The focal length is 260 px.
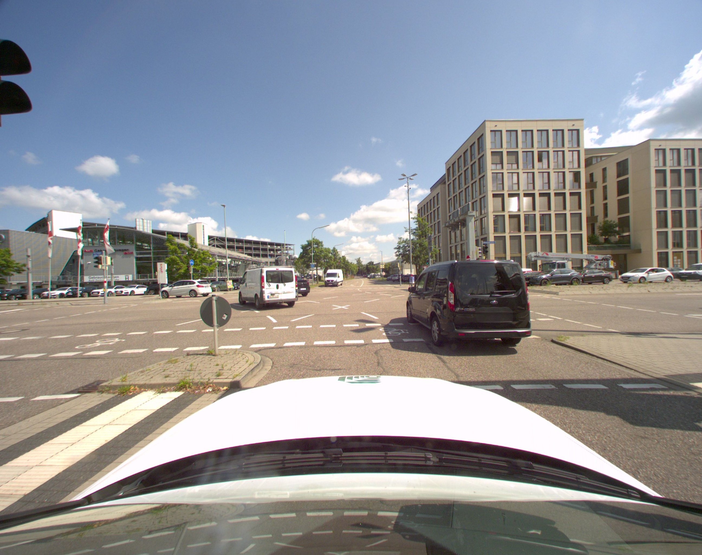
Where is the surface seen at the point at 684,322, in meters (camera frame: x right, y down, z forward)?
(9.29, 1.30, 7.43)

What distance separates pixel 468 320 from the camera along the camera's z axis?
4770 millimetres

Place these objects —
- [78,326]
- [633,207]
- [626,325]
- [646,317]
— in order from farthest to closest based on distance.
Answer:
[633,207], [78,326], [646,317], [626,325]

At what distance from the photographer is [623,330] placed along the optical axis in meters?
6.74

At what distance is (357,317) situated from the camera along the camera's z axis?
30.8 ft

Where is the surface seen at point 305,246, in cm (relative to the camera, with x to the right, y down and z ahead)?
(-844, -485, 4401)

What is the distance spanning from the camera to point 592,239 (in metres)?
50.0

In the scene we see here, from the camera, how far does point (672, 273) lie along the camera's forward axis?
25.0 m

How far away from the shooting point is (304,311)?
441 inches

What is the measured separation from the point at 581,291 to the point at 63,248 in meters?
85.5

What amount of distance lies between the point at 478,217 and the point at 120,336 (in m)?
50.3

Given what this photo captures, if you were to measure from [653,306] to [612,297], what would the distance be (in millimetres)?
2906

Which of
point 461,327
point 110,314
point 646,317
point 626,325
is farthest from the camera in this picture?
point 110,314

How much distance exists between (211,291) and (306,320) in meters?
18.2

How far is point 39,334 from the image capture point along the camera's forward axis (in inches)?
320

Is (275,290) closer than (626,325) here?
No

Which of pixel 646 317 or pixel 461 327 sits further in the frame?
pixel 646 317

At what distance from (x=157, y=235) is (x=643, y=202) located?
86.5m

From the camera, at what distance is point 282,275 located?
47.6 ft

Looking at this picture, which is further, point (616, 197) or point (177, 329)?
point (616, 197)

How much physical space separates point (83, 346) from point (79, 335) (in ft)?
6.18

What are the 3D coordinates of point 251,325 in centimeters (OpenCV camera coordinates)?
(-339, 158, 853)

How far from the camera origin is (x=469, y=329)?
4.72 m
